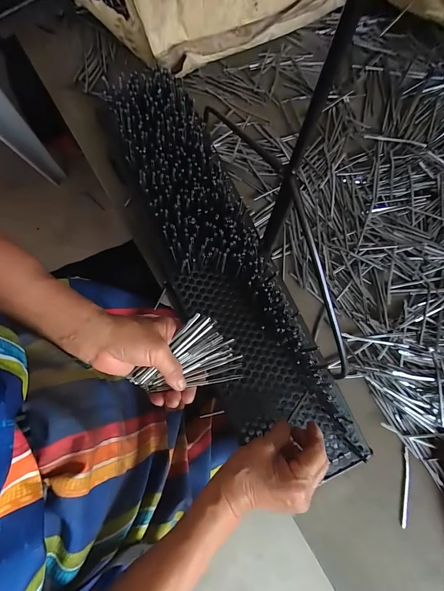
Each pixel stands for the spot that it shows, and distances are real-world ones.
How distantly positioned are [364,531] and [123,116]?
678mm

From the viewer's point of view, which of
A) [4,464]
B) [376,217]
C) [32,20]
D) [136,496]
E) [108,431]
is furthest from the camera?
[32,20]

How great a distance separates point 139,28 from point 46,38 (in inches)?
9.54

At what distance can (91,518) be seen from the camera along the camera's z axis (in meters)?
0.28

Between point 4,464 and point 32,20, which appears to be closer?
point 4,464

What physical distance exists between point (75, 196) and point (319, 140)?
3.065 ft

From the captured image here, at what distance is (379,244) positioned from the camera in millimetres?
504

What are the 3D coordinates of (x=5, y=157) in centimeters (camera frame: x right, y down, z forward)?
(-73.7, -47.2, 103.2)

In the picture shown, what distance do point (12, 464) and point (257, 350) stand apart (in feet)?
0.93

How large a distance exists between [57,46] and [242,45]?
39.0 centimetres

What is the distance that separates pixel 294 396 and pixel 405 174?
43.3 centimetres

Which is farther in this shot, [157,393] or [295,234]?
[295,234]

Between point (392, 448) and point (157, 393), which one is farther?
point (392, 448)

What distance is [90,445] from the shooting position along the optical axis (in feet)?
0.89

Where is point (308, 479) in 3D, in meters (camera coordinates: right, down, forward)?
(0.085, 0.180, 0.297)

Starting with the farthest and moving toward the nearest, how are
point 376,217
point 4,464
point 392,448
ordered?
point 376,217 > point 392,448 > point 4,464

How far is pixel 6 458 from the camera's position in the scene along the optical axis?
178 millimetres

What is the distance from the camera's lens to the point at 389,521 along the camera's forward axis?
17.03 inches

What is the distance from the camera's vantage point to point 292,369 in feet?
1.31

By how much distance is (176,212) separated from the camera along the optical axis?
392 millimetres

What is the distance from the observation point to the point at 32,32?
60.9 centimetres

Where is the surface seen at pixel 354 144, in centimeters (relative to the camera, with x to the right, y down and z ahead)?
(24.0, -27.4, 55.1)

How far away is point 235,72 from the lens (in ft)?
1.91
